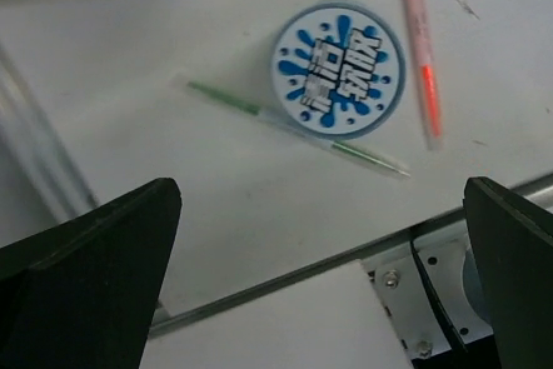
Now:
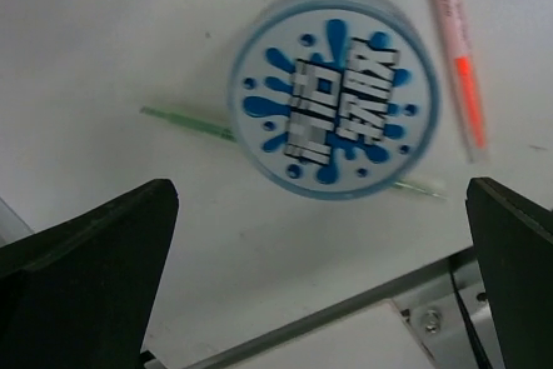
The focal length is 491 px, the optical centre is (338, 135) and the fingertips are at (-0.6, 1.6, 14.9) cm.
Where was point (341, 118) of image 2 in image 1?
[340, 81]
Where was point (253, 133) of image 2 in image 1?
[282, 86]
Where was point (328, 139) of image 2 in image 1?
[330, 95]
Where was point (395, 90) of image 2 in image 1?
[377, 65]
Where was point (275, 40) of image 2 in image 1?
[304, 25]
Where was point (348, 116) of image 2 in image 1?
[345, 80]
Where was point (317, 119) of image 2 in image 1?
[325, 80]
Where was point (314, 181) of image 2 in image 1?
[318, 125]
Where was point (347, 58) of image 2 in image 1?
[348, 40]
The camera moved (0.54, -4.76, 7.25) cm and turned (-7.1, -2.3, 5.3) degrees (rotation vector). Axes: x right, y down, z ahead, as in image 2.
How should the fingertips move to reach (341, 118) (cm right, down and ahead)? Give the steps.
Match in image 1: (340, 81)
Lens distortion: small
With the camera's turn undone = (340, 81) rotated by (7.1, 2.3, -5.3) degrees = (352, 17)
Disparity in y = 17 − 118 = -101 px
Pixels from centre = 17 − 135 = -118 px
Depth = (focal length × move down − pixels from centre × move ahead) / disparity = (491 × (-4.76) − (-118) × 7.25) / (-101) = (-2337.16 − (-855.5)) / (-101) = -1481.66 / (-101) = 14.7 cm
Right of the camera = (x − centre x) × depth / focal length = (341 − 338) × 14.7 / 491 = 0.1 cm
Down from the camera = (y − centre y) × depth / focal length = (118 − 135) × 14.7 / 491 = -0.5 cm
From the fingertips = (right, down, depth) − fingertips = (0.1, -0.5, 14.7) − (-0.6, 1.6, 14.9) = (0.7, -2.1, -0.2) cm
Between the fingers? no
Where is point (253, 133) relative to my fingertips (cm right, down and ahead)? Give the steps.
Match in image 1: (282, 86)
Lens distortion: small
With the camera's turn undone = (282, 86) rotated by (7.1, 2.3, -5.3) degrees = (294, 28)
Disparity in y = 28 − 133 = -105 px
Pixels from centre = 28 − 135 = -107 px
Depth = (focal length × move down − pixels from centre × move ahead) / disparity = (491 × (-4.76) − (-107) × 7.25) / (-105) = (-2337.16 − (-775.75)) / (-105) = -1561.41 / (-105) = 14.9 cm
Right of the camera = (x − centre x) × depth / focal length = (253 − 338) × 14.9 / 491 = -2.6 cm
Down from the camera = (y − centre y) × depth / focal length = (133 − 135) × 14.9 / 491 = -0.1 cm
From the fingertips = (right, down, depth) − fingertips = (-2.6, -0.1, 14.9) − (-0.6, 1.6, 14.9) = (-2.0, -1.7, 0.0) cm
Between the fingers? maybe
